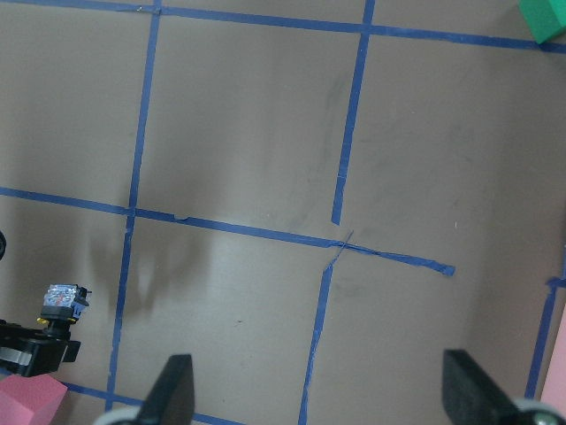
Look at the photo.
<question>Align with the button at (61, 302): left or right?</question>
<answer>left</answer>
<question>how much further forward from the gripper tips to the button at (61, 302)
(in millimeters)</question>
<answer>214</answer>
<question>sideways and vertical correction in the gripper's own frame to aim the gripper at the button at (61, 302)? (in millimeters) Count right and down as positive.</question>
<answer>[-221, 47]</answer>
